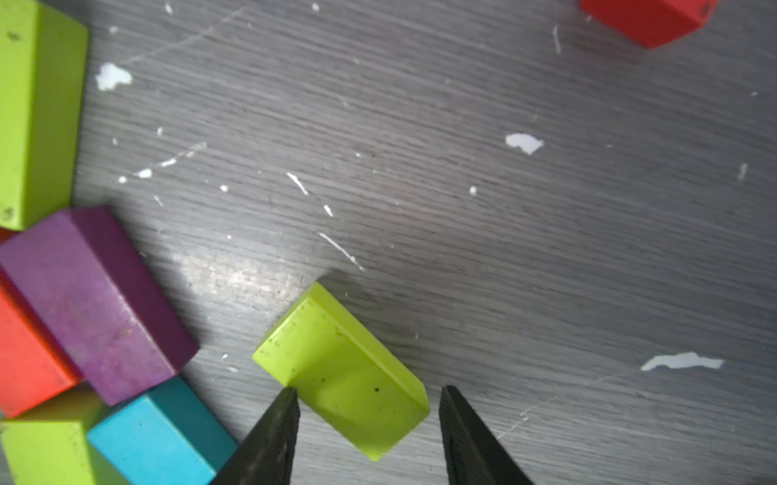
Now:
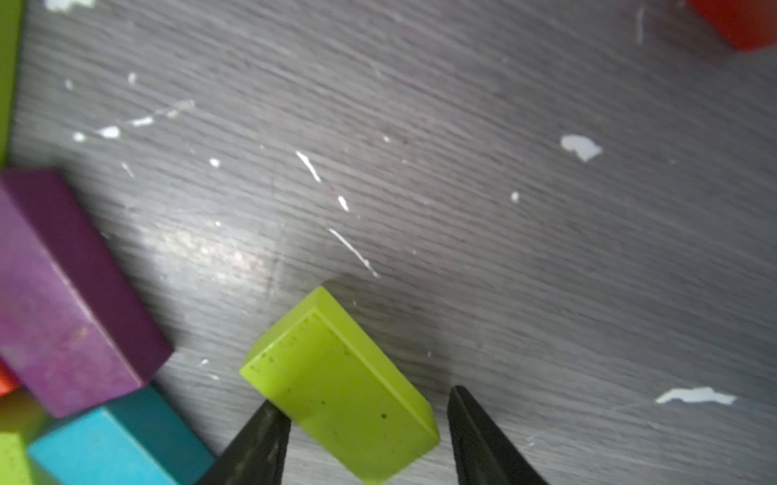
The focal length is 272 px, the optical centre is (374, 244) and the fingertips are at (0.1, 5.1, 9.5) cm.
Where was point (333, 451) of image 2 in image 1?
[335, 426]
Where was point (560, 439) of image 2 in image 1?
[553, 413]
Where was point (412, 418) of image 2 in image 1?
[402, 391]
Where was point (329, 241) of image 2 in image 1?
[319, 243]
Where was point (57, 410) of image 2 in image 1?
[110, 399]
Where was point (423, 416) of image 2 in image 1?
[414, 390]
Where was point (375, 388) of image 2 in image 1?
[366, 364]
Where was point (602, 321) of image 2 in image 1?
[572, 294]
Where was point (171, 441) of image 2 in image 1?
[200, 426]
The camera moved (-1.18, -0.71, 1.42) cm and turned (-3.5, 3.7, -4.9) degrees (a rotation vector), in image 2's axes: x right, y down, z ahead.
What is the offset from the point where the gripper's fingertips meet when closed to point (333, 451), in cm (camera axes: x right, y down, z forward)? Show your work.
Match in image 1: (335, 426)
Lens distortion: small
Corrected for the turn = (335, 426) rotated by (3.5, -3.7, 4.9) degrees = (304, 400)
Parallax in y = 400 - 451 = -51 px
Pixels from centre = 400 - 244 = 156 px
Depth = (focal length · move down - pixels from centre · move ahead) / parallax = (272 · (-0.71) - 156 · 1.42) / (-51) = (-193.12 - 221.52) / (-51) = -414.64 / (-51) = 8.1 cm
Right of the camera ≈ -1.2 cm
Down from the camera ≈ 5.8 cm
Offset = (right, down, depth) - fingertips = (-1.2, 5.8, 8.1) - (0.1, 5.1, 9.5) = (-1.3, 0.7, -1.4) cm
Would closing now pinch that exact spot? yes
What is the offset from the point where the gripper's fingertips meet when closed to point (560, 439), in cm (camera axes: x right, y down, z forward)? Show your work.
Match in image 1: (553, 413)
Lens distortion: small
Corrected for the turn = (553, 413) rotated by (3.5, -3.7, 4.9) degrees = (510, 398)
Parallax in x = 510 - 560 = -50 px
Pixels from centre = 510 - 374 = 136 px
Depth = (focal length · move right - pixels from centre · move ahead) / parallax = (272 · (-1.18) - 136 · 1.42) / (-50) = (-320.96 - 193.12) / (-50) = -514.08 / (-50) = 10.3 cm
Right of the camera ≈ 7.1 cm
Down from the camera ≈ 6.9 cm
Offset = (right, down, depth) - fingertips = (7.1, 6.9, 10.3) - (0.1, 5.1, 9.5) = (7.0, 1.8, 0.8) cm
Would closing now pinch that exact spot? no
